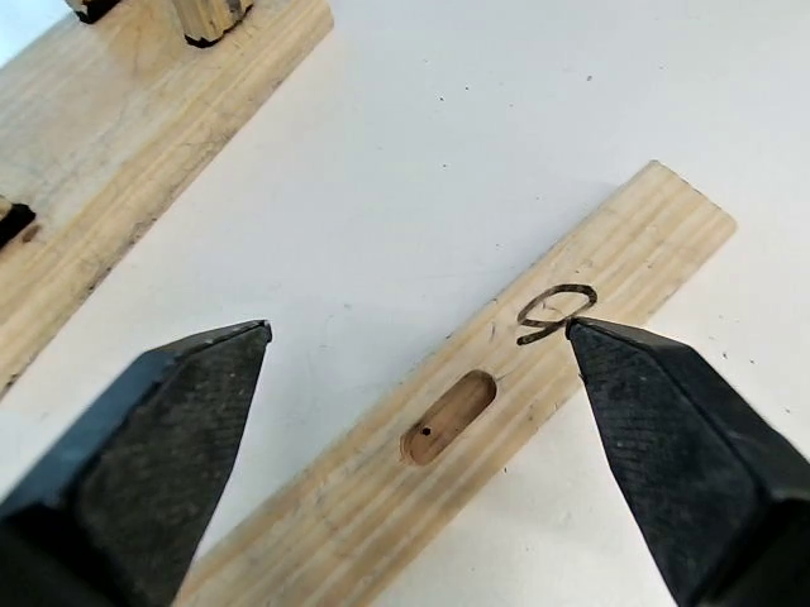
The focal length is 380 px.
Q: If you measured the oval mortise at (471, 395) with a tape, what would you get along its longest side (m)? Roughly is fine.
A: 0.03 meters end to end.
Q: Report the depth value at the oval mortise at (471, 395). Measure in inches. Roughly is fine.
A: 4 inches, roughly.
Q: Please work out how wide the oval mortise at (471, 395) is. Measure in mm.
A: Looks like 11 millimeters.
